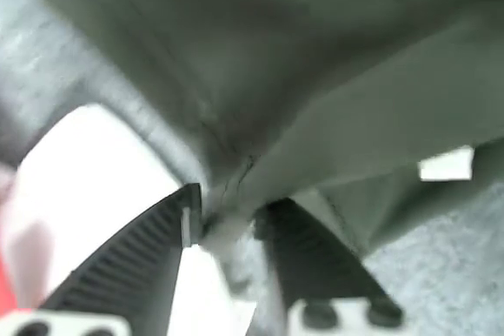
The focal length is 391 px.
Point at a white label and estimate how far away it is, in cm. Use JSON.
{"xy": [447, 164], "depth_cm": 14.2}
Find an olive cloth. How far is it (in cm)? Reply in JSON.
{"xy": [296, 50], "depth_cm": 13.9}
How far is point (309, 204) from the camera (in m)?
0.15
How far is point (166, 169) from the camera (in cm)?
15.5
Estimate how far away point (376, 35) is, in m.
0.14
